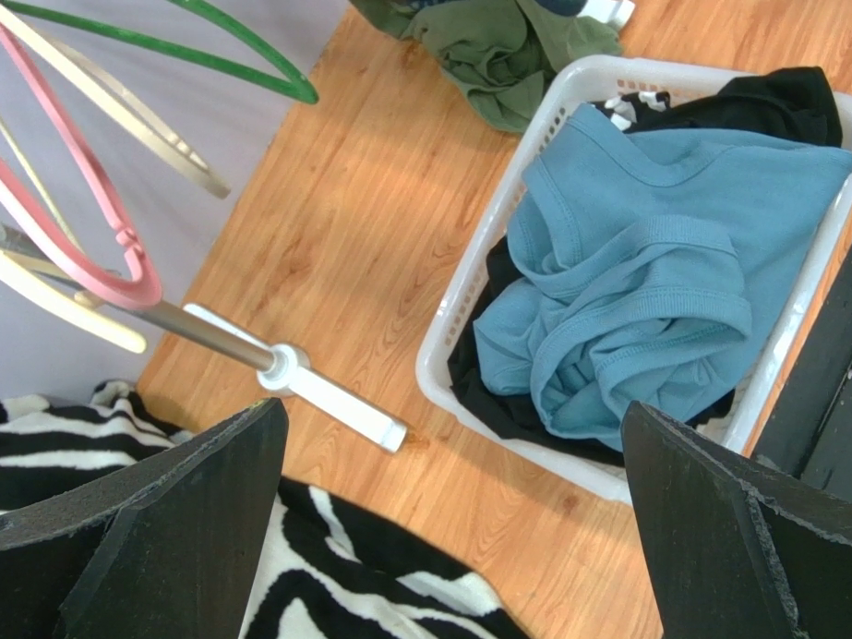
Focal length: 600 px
the zebra cloth located at (372, 610) left/right from fingers = 7 cm to the left
fingertip advance needed to reach the zebra cloth located at (372, 610) = 7 cm
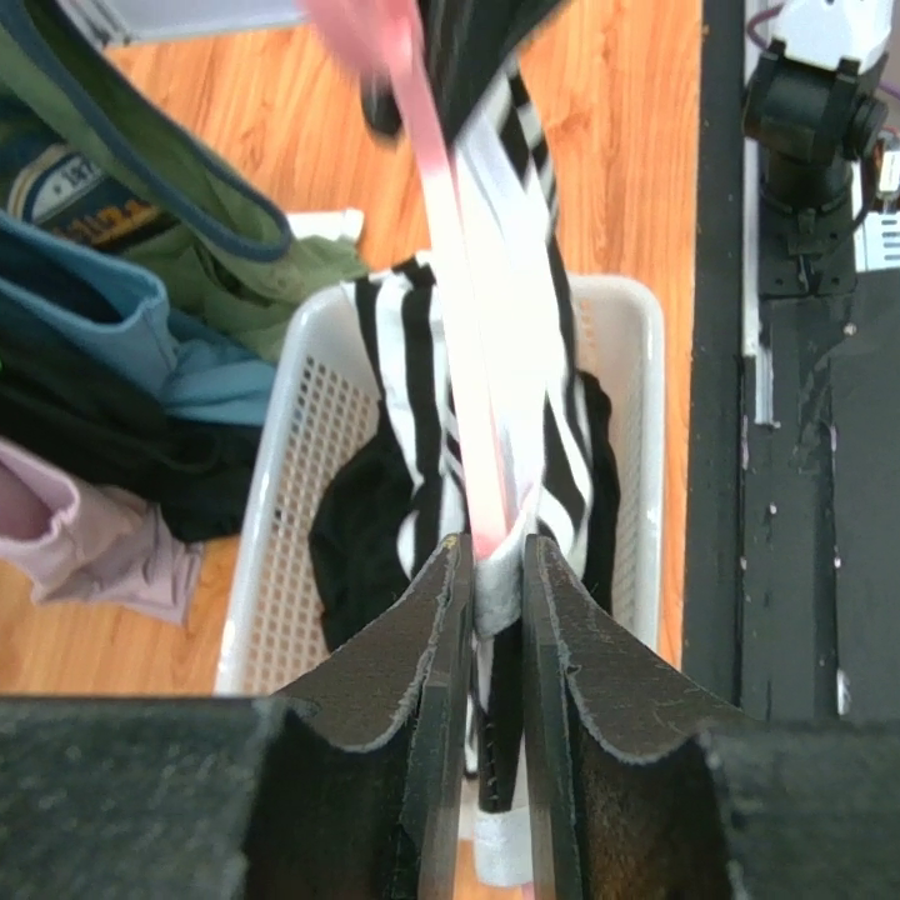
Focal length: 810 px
the basket located at (278, 544) left/right from fingers = 15 cm to the left
fingertip advance needed to reach the basket located at (278, 544) = 22 cm
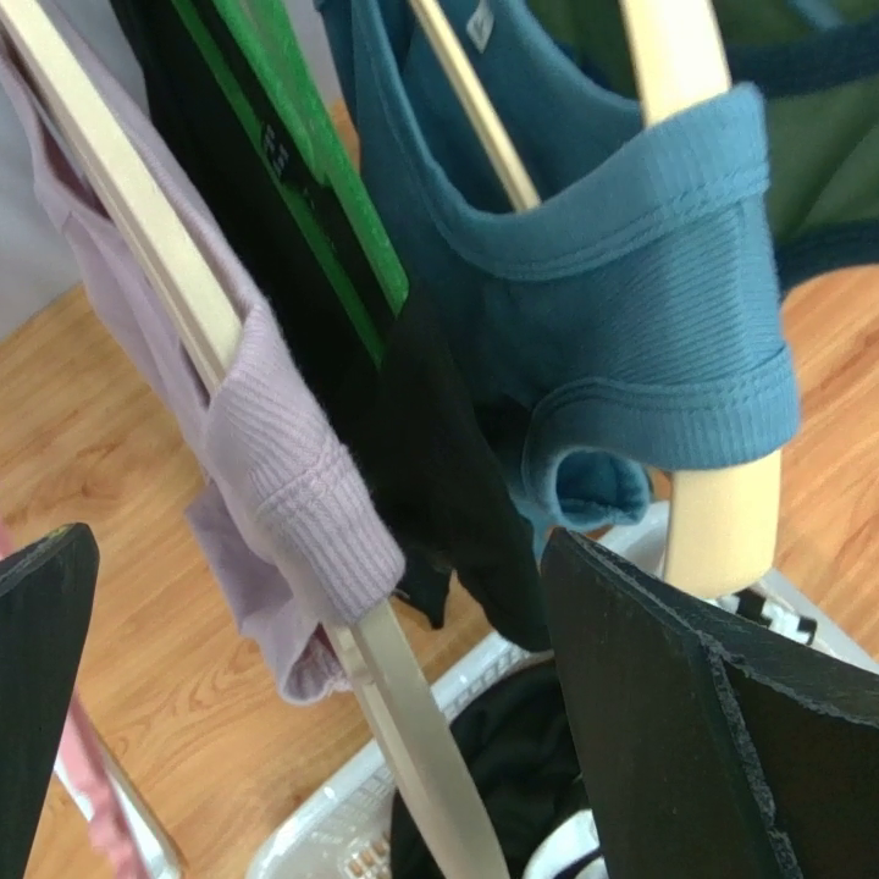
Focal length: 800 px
the black garment located at (448, 458) left/right from fingers = 3 cm to the right
fingertip advance needed to reach the black garment located at (448, 458) = 5 cm
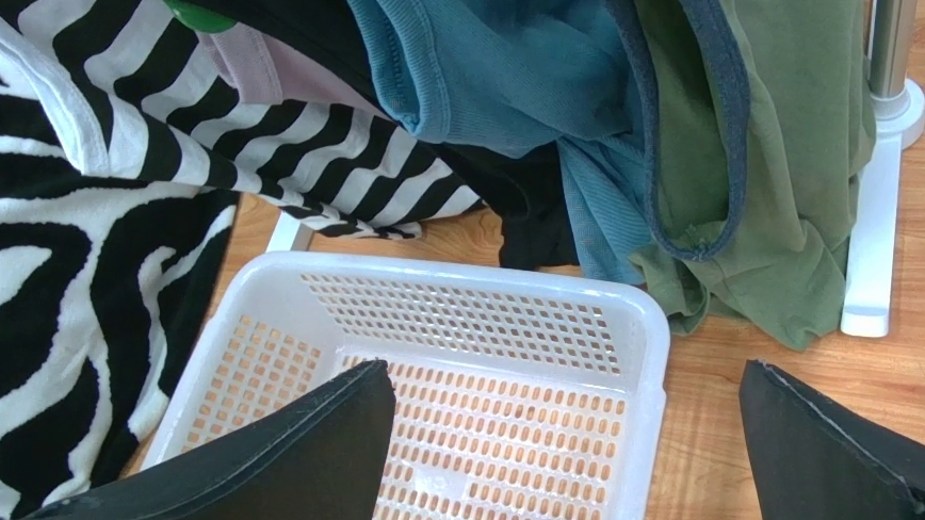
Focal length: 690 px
the white perforated basket located at (454, 279) left/right from fingers = 8 cm to the left
fingertip advance needed to reach the white perforated basket located at (454, 279) = 22 cm
